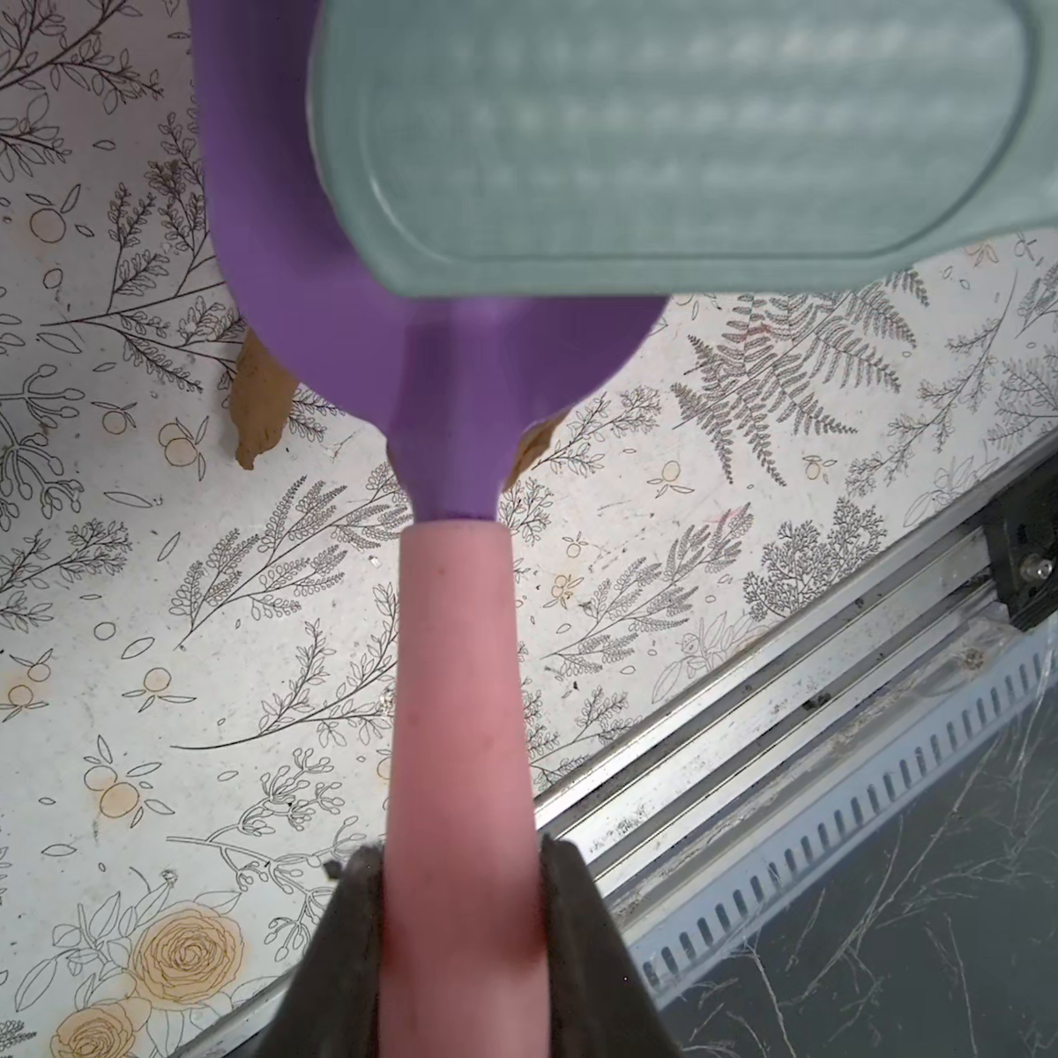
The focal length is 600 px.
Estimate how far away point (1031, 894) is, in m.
0.366
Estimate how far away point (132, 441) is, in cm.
19.0
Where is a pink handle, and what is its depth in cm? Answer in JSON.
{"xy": [466, 1001], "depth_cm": 6.9}
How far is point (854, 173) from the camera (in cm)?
6.9
